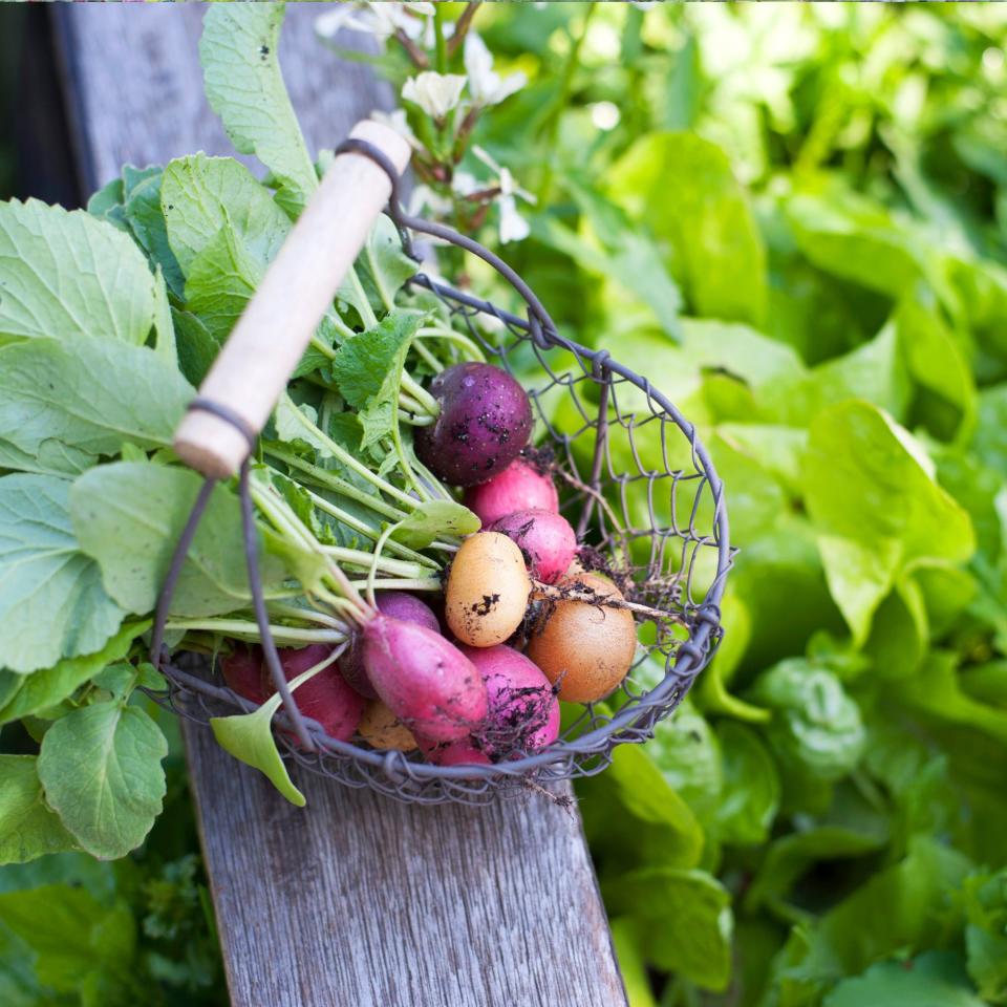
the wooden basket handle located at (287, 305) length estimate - 0.124 meters
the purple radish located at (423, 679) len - 0.052 meters
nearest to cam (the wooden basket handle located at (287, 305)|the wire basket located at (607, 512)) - the wooden basket handle
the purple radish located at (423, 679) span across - 0.031 meters
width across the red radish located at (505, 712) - 0.045 meters
